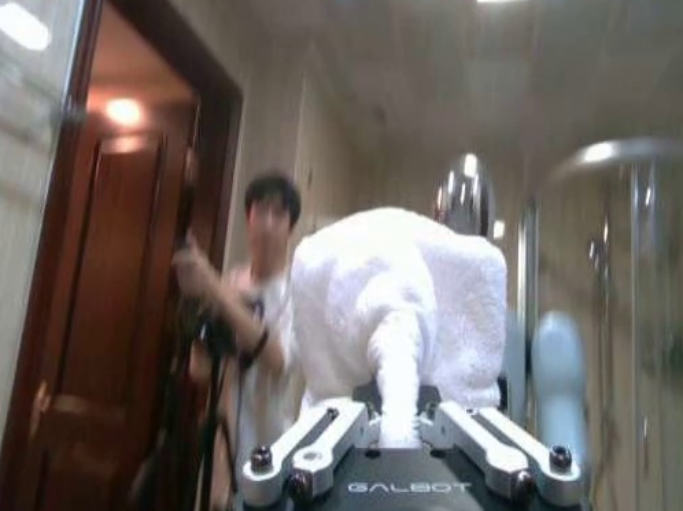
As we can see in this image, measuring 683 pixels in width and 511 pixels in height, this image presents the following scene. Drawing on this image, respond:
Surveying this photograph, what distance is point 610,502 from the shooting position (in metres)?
1.91

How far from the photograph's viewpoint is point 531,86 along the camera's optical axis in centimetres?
208.9

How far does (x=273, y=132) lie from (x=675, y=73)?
1.83 m

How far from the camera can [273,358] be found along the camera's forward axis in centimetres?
129.7

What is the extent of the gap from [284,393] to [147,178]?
1056 millimetres

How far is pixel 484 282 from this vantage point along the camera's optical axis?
0.697 feet

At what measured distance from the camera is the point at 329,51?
2.07 meters

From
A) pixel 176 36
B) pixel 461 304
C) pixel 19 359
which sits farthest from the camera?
pixel 176 36

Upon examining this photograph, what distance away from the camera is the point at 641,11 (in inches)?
64.53

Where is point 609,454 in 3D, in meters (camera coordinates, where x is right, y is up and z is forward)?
(1.237, -0.687, 1.945)

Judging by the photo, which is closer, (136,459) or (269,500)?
(269,500)

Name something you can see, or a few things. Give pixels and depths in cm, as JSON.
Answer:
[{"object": "towel", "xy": [403, 287], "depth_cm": 18.9}]

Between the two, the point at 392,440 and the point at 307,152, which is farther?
the point at 307,152

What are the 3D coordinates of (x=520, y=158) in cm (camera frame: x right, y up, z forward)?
(108.1, 44.2, 258.1)

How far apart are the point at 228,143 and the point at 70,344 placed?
921 millimetres

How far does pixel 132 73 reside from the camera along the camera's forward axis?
6.320 feet

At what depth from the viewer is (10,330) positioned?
111.9cm

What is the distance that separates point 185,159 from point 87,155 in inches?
20.44
